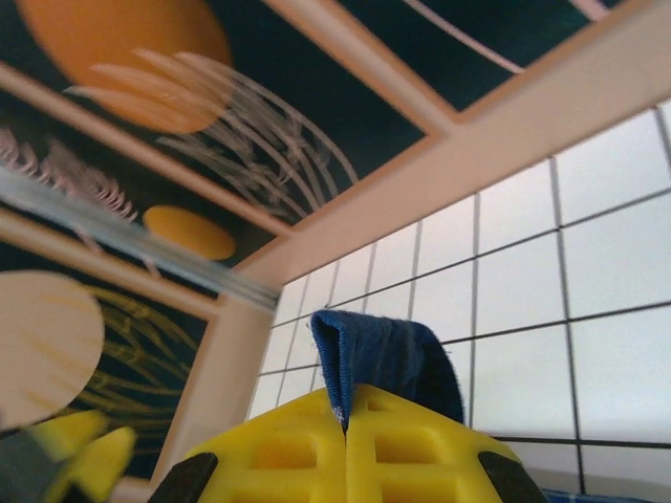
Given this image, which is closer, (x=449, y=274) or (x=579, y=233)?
(x=579, y=233)

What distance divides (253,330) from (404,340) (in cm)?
84.0

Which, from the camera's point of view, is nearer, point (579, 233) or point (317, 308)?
point (579, 233)

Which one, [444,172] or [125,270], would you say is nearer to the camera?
[444,172]

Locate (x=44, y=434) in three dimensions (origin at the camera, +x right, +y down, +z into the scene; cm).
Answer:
(-20.7, 12.7, 29.2)

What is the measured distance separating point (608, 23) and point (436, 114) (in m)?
0.164

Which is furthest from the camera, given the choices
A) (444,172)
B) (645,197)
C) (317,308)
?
(317,308)

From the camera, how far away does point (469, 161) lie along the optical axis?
1.629ft

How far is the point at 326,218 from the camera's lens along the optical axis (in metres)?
0.661

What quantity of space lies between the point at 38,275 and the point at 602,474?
2.756 feet

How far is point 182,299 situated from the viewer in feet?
2.794

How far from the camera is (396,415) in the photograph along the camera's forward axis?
0.244 ft

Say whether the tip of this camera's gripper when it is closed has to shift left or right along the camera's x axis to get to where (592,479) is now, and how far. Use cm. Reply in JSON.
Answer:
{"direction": "right", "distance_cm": 18.5}

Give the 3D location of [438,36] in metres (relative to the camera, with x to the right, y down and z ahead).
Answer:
(0.095, -0.201, 0.375)

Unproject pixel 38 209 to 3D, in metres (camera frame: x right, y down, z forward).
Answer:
(-0.540, -0.085, 0.746)

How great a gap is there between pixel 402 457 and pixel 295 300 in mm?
767

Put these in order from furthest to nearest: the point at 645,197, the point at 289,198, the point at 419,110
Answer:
the point at 289,198
the point at 419,110
the point at 645,197

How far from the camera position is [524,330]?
39.4cm

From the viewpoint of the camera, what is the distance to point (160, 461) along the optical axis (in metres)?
0.734

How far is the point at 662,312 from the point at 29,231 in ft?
2.959

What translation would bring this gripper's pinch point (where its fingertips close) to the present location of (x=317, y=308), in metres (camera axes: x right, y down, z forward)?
(-0.034, 0.060, 0.650)

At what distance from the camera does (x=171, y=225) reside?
77.9 cm

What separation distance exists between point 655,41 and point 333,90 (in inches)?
11.36

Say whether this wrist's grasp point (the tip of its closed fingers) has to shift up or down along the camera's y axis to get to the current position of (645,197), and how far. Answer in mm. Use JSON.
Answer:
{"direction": "up", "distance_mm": 85}

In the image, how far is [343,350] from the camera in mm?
83

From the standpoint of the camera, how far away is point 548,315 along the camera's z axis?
1.251 ft

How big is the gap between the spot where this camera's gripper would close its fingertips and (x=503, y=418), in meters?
0.337
